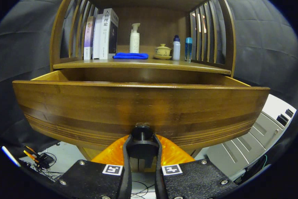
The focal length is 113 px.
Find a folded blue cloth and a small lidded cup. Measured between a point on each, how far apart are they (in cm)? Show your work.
Folded blue cloth: pixel (130, 56), depth ≈ 43.6 cm
Small lidded cup: pixel (163, 51), depth ≈ 45.6 cm
Offset in the image plane ≈ 14.1 cm
Depth offset = 45.6 − 43.6 = 2.0 cm
Straight-line distance = √(offset in the image plane² + depth offset²) = √(14.1² + 2.0²) = 14.2 cm
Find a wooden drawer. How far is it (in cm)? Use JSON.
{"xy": [139, 105], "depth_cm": 13.0}
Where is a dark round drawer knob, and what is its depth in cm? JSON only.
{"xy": [141, 132], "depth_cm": 13.0}
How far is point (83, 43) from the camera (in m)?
0.400
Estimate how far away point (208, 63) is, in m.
0.376
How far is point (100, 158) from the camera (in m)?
0.080
